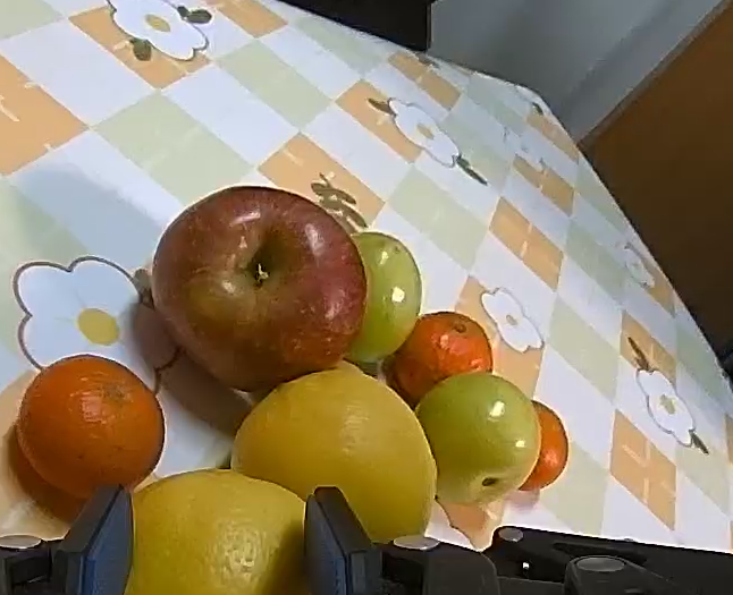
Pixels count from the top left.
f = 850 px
So how much further back is the spot at pixel (664,137) than the spot at pixel (99,280), then? Give it in m. Just the number.
0.687

Calculate the distance from the spot at pixel (118,561) to the spot at pixel (382,445). Give it in m. Just the number.
0.105

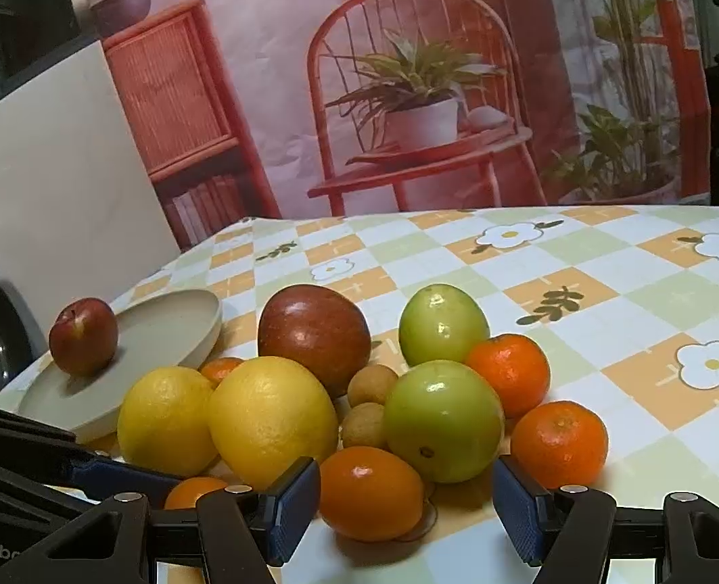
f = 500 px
So how much further back is the spot at pixel (109,101) than the spot at pixel (400,557), then? Give it in m. Just the number.
0.925

Calculate the distance from the spot at pixel (329,165) to the spot at pixel (400,557). Give it in m. Just the number.
0.855

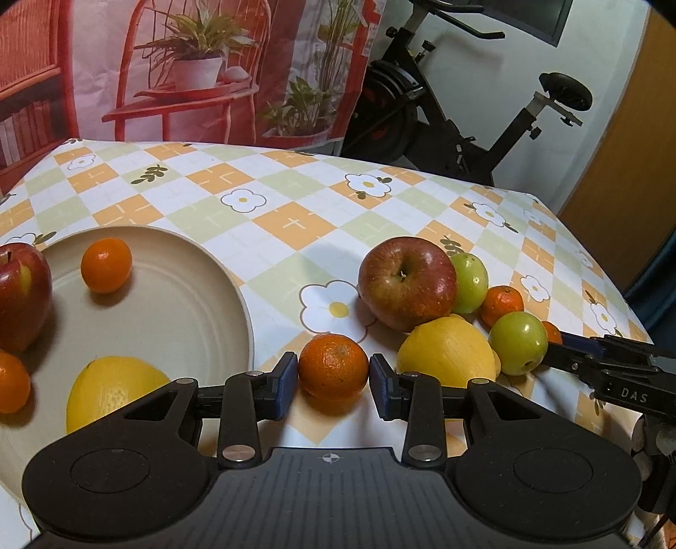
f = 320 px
So how much further back is the spot at pixel (347,231) than the spot at pixel (201,377), then? Give it in m. Just the number.
0.132

Calculate the distance from the spot at pixel (436,339) to the spot at pixel (128,117). Give it in m. Just the number.
0.771

